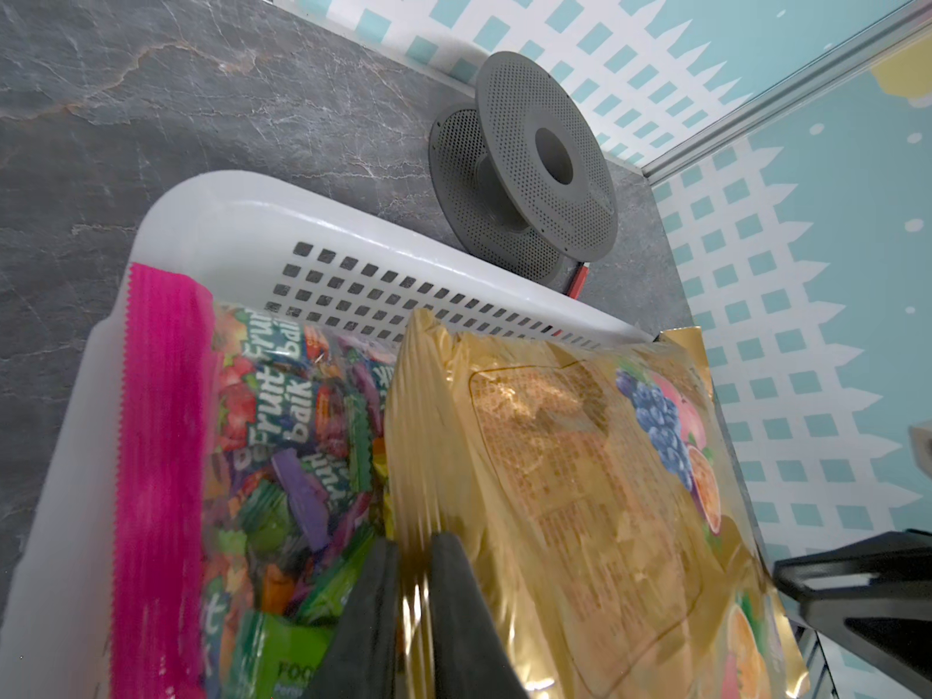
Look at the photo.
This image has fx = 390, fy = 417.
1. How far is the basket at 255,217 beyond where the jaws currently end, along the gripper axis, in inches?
3.3 in
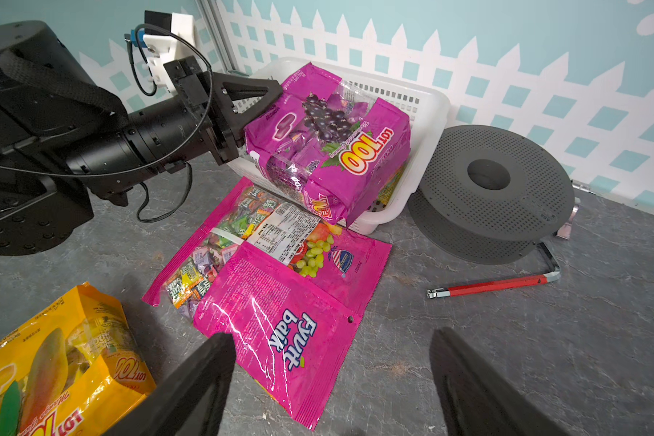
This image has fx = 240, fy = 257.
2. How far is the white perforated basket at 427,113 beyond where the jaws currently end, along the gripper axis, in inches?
14.9 in
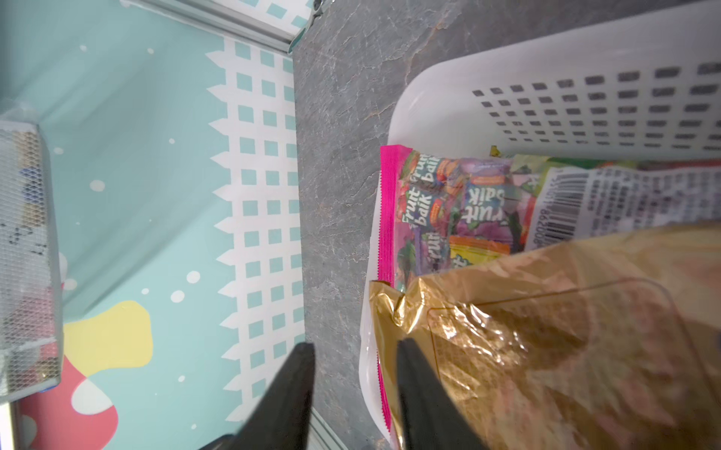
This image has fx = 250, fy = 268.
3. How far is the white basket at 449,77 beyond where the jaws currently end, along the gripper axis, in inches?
4.4 in
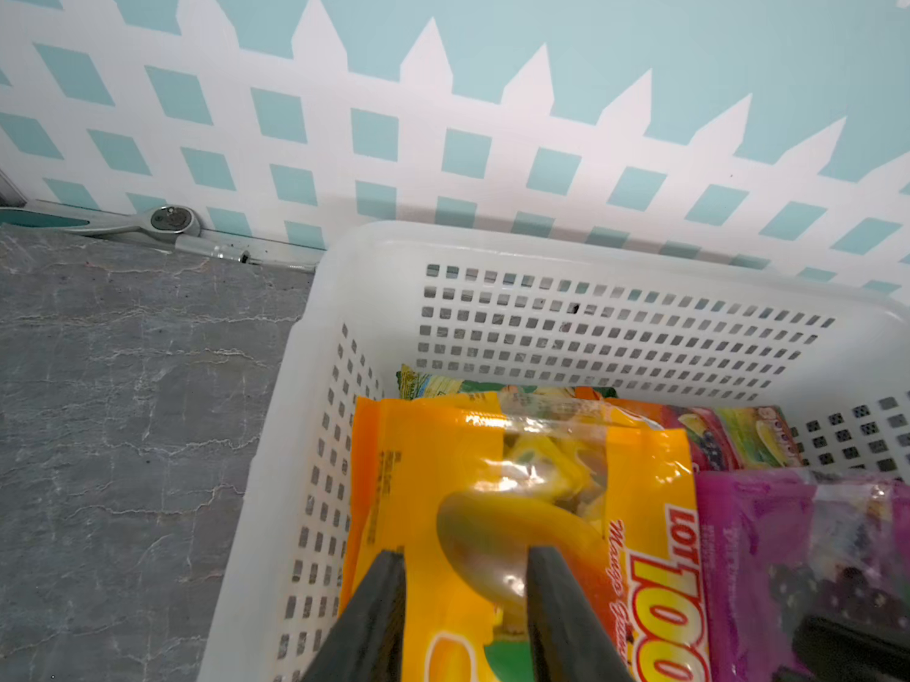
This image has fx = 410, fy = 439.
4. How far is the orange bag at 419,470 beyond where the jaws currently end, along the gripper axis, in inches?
2.7 in
